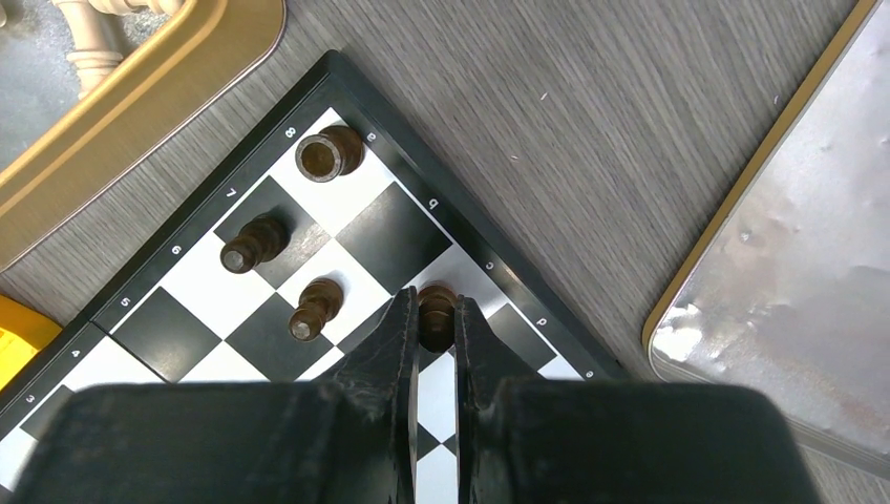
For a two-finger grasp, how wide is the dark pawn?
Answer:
1.5 cm
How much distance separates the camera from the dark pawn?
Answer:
14.8 cm
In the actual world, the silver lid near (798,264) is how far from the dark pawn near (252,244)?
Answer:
21.5 cm
